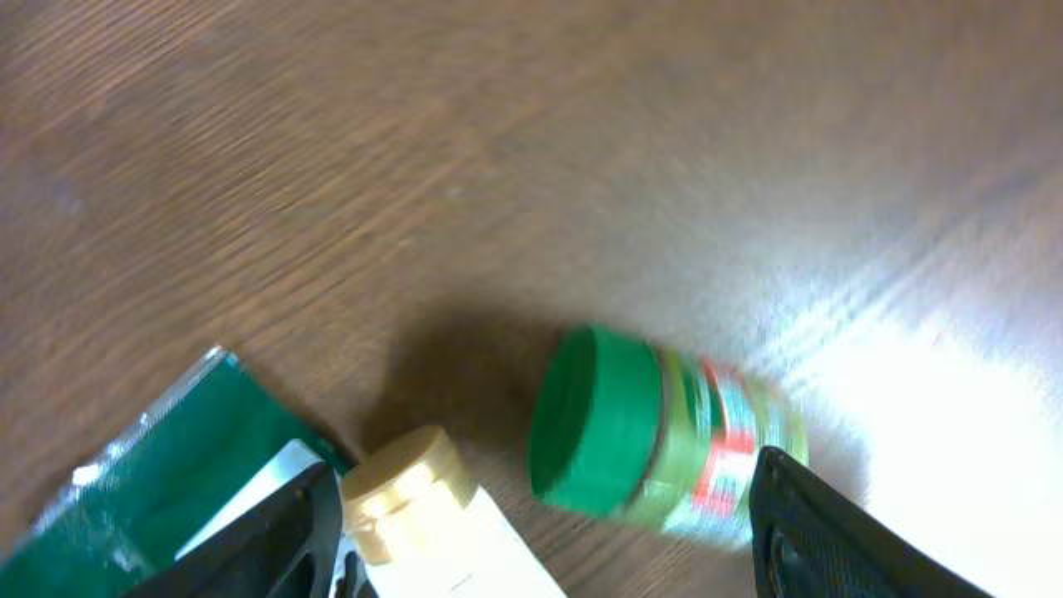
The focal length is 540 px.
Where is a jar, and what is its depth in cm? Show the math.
Location: (655, 422)
Endpoints: (644, 526), (695, 357)
Size in pixels = √((695 - 644)² + (526 - 357)²) = 177 px
Real size ≈ 6.1 cm
Distance from the camera = focal length · real size / size in pixels = 540 · 6.1 / 177 = 18.6 cm
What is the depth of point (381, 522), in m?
0.177
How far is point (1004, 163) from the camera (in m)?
0.280
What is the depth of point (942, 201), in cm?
27.3
